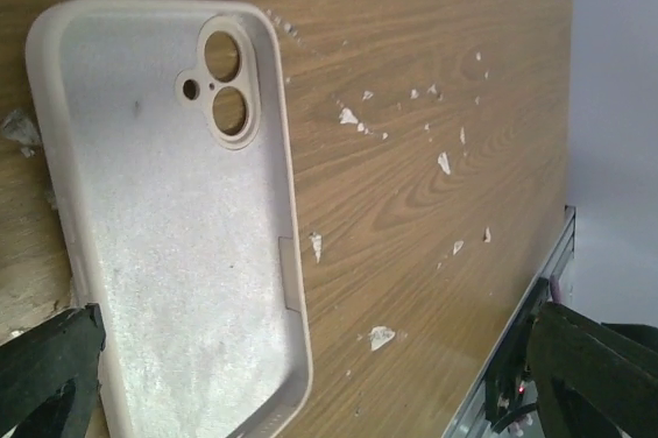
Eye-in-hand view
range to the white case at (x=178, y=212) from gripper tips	64 mm
